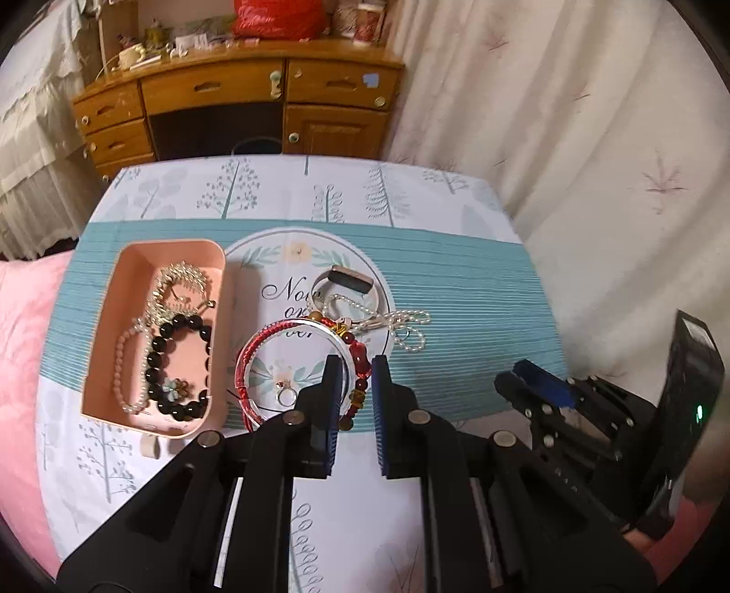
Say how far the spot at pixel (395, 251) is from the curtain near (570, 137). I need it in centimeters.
33.1 cm
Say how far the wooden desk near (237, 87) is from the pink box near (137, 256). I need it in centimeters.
72.2 cm
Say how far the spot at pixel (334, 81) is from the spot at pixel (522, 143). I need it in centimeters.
59.9 cm
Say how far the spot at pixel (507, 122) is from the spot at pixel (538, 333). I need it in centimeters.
38.6 cm
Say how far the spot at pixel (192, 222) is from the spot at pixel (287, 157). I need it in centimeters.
17.9 cm
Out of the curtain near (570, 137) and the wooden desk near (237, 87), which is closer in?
The curtain
